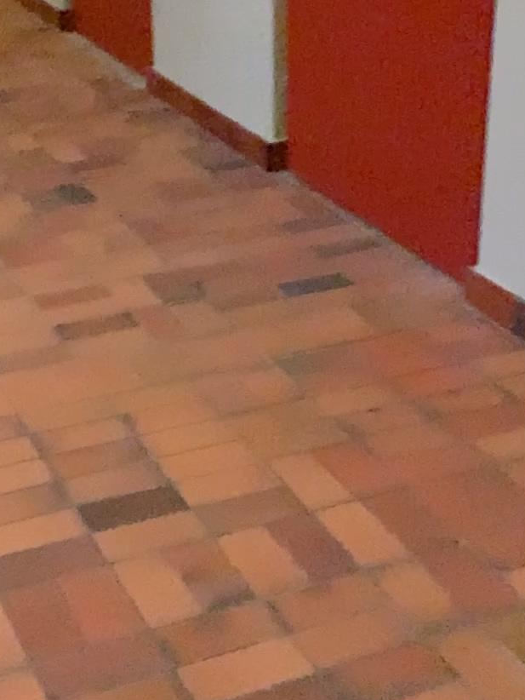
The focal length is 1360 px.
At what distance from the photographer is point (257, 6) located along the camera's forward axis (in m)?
4.25

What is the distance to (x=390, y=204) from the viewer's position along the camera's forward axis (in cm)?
377

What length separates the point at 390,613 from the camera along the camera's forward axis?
7.49ft

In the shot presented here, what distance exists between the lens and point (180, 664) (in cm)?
216

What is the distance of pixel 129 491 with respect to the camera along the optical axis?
2.62 metres

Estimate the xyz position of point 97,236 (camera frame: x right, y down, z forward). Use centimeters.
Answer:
(-47, -32, 383)

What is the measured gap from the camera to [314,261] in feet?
12.0

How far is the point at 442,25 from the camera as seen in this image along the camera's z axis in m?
3.36

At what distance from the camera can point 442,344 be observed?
125 inches

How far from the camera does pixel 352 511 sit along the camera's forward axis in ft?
8.40
